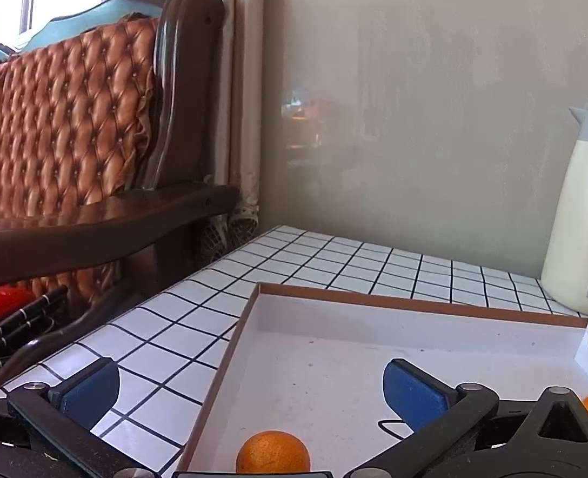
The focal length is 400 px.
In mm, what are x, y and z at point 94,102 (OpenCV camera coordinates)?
(-312, -224, 566)

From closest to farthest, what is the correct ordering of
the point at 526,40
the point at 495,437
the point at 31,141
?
1. the point at 495,437
2. the point at 526,40
3. the point at 31,141

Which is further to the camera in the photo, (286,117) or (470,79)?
(286,117)

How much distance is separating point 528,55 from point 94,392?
0.68 metres

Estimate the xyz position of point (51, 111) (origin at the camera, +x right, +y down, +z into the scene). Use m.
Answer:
(-0.425, -0.238, 0.605)

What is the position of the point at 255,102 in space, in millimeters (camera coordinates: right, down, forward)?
(-61, -230, 654)

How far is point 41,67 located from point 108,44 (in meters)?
0.20

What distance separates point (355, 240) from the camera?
2.242 ft

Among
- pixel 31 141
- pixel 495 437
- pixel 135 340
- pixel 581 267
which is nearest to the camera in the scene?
pixel 495 437

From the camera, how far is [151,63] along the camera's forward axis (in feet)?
1.77

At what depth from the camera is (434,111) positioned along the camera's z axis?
23.14 inches

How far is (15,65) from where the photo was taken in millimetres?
680

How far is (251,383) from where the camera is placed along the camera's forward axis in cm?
27.3

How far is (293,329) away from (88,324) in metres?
0.30

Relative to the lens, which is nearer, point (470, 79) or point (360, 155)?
point (470, 79)

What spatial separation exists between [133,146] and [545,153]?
0.62 meters

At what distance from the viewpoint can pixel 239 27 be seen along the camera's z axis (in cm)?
61.2

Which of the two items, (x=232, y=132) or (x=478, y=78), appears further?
(x=232, y=132)

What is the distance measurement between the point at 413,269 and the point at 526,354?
23.3 cm

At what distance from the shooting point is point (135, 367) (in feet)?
0.90

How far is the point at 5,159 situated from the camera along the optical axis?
2.160 feet

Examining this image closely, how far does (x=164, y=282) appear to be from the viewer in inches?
21.66

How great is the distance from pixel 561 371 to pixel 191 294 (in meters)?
0.38
